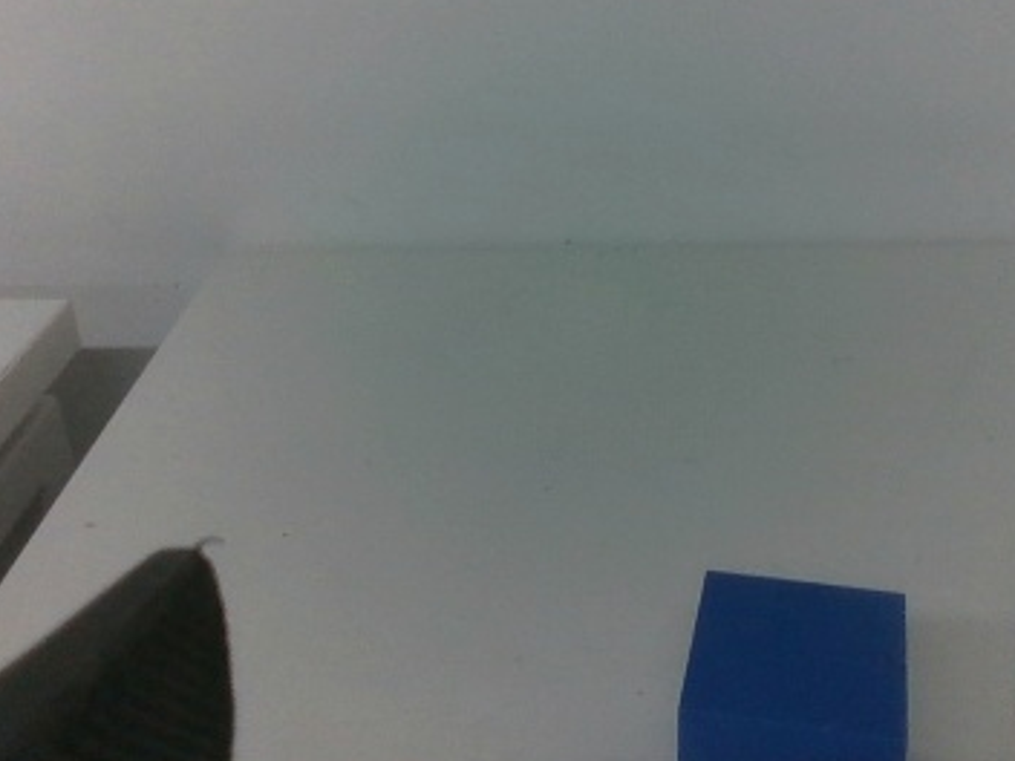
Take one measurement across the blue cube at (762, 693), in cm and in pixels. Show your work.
Physical size: about 5.0 cm
Edges: (681, 693), (906, 693)
Size in the image = 906 - 681 = 225 px
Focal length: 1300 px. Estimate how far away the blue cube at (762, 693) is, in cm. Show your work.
Distance from the camera = focal length * physical size / size in the image = 1300 * 5.0 / 225 = 28.9 cm
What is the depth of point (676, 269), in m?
0.616
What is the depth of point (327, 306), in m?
0.592
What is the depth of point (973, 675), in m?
0.373
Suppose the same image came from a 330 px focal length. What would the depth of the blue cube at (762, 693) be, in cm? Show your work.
Distance from the camera = focal length * physical size / size in the image = 330 * 5.0 / 225 = 7.3 cm
